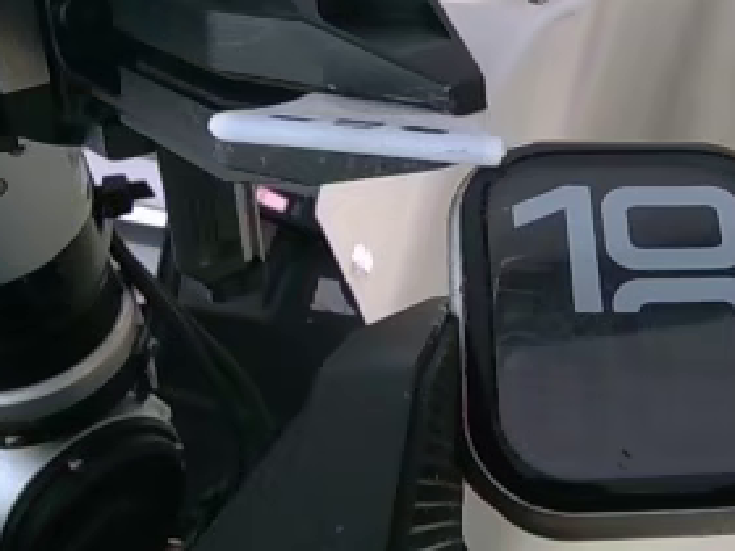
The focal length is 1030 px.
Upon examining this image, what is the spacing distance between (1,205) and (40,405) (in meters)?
0.070

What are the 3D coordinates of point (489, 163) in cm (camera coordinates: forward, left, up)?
(11.0, -1.3, 1.2)

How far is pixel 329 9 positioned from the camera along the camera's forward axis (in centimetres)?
11.6

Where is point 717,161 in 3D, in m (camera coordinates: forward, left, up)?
(0.102, -0.036, 0.012)

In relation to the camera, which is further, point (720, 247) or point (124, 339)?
point (124, 339)

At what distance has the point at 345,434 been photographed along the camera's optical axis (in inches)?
3.04

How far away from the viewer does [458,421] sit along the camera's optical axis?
0.092 meters

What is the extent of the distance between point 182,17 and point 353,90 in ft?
0.080

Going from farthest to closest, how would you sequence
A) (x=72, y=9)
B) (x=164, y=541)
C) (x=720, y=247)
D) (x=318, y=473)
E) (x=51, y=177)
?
(x=164, y=541) → (x=51, y=177) → (x=72, y=9) → (x=720, y=247) → (x=318, y=473)

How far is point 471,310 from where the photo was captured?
0.311 ft

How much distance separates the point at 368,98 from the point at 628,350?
3.9 cm

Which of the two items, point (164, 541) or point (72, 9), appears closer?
point (72, 9)

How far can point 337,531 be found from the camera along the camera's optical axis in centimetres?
6.7

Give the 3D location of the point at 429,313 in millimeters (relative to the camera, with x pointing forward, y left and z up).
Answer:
(97, -6, -4)

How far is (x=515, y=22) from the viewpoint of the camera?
14.7 cm

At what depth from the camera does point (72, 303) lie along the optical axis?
300 millimetres

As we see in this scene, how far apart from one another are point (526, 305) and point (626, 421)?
1.4 cm

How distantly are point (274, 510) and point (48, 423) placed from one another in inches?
10.36

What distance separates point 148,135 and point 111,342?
0.611ft

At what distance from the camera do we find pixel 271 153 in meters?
0.113

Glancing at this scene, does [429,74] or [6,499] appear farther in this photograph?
[6,499]

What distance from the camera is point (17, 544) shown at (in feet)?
1.066

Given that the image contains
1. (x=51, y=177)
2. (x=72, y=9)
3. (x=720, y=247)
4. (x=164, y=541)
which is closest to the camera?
(x=720, y=247)
